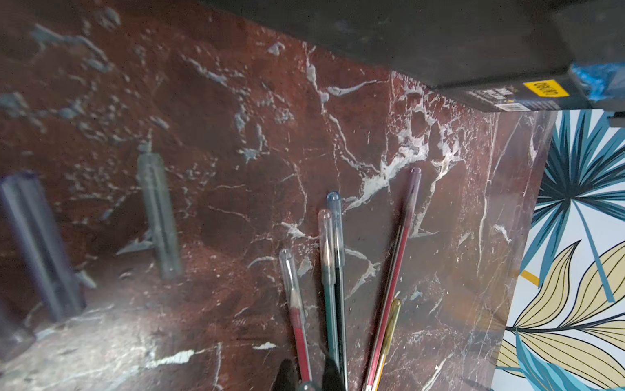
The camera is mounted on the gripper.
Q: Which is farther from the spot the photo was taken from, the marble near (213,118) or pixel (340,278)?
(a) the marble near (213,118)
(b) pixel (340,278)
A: b
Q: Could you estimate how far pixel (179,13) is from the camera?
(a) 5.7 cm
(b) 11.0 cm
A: b
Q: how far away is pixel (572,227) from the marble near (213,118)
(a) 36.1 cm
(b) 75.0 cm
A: b
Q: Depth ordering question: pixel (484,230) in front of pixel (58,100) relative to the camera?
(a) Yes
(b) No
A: b
